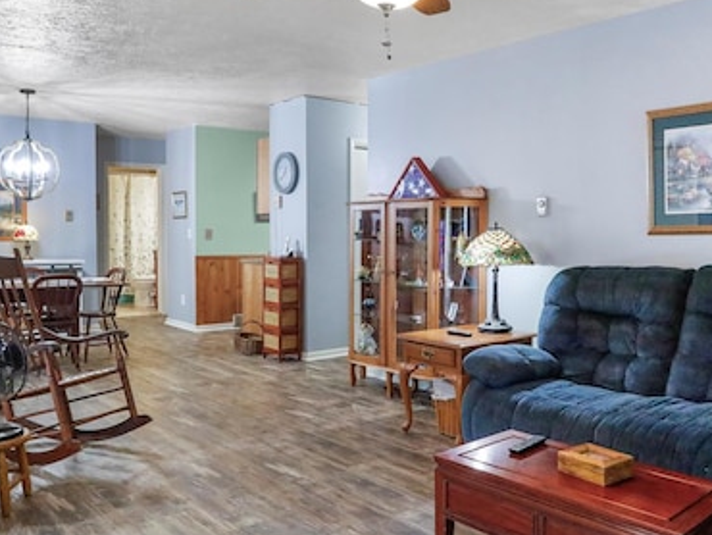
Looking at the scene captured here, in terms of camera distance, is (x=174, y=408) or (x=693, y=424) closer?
(x=693, y=424)

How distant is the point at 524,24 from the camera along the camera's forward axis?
4.05 meters

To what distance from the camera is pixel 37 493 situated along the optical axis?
3432mm

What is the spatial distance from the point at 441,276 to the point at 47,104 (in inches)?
184

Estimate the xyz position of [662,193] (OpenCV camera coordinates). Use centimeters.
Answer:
(174, -42, 372)

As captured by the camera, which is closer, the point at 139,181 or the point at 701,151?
the point at 701,151

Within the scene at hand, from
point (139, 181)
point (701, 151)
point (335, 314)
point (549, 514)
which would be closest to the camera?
point (549, 514)

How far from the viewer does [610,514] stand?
204cm

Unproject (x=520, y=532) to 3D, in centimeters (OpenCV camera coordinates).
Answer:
(56, 89, 232)

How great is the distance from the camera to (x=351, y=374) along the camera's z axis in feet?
18.3

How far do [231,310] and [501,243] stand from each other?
5347 mm

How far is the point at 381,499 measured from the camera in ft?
10.6

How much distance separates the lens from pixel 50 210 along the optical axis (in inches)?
322

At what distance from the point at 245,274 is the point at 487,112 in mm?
3351

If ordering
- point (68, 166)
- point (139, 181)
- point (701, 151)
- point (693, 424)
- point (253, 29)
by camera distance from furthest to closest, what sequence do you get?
point (139, 181)
point (68, 166)
point (253, 29)
point (701, 151)
point (693, 424)

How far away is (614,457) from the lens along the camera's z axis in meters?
2.29

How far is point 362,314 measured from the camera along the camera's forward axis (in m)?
5.60

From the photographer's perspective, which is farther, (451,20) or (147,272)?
(147,272)

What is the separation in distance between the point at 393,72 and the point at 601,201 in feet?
7.20

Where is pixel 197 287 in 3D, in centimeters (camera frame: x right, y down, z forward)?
(-191, 23, 848)

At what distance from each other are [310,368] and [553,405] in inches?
133

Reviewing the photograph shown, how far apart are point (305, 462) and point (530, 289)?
183 cm

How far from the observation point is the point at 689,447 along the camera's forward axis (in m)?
2.54
